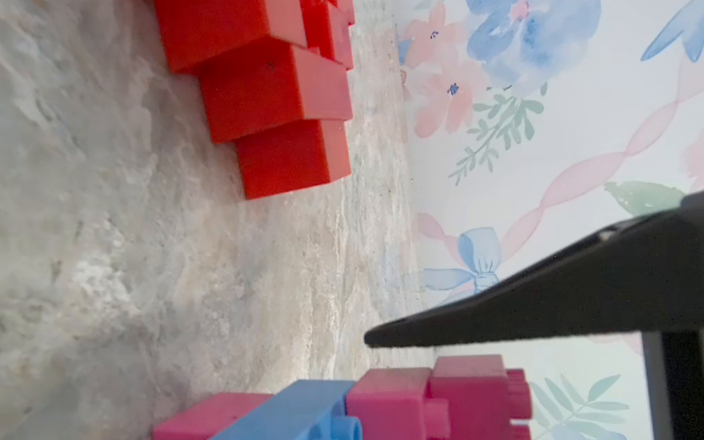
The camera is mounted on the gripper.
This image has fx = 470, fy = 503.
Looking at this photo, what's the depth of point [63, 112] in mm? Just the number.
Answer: 90
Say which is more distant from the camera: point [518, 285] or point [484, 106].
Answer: point [484, 106]
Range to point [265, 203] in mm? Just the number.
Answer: 181
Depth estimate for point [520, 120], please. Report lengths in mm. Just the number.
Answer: 636
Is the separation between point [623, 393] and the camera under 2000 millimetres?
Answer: yes
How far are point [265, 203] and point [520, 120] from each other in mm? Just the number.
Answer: 518
